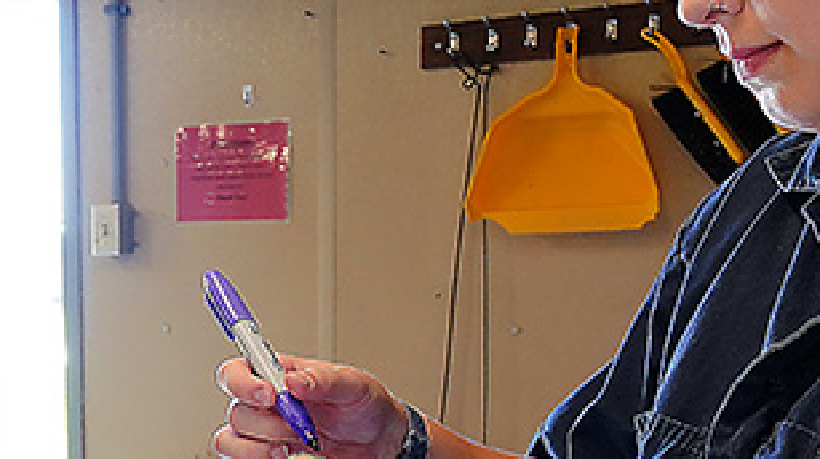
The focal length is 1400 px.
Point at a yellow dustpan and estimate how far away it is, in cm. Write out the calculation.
Position in the image: (564, 158)
Endpoints: (474, 217), (629, 110)
Span in pixels = √((629 − 474)² + (217 − 110)²) = 188 px
Real span ≈ 28.0 cm
Depth = focal length × real span / span in pixels = 1400 × 28.0 / 188 = 208.5 cm
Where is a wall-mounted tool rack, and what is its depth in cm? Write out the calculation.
Position in the image: (543, 28)
Endpoints: (420, 46), (709, 33)
Span in pixels = √((709 − 420)² + (46 − 33)²) = 289 px
Real span ≈ 43.7 cm
Depth = focal length × real span / span in pixels = 1400 × 43.7 / 289 = 211.7 cm
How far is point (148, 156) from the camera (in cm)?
246.1
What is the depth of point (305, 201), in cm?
231.8
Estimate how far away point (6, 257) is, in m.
2.88
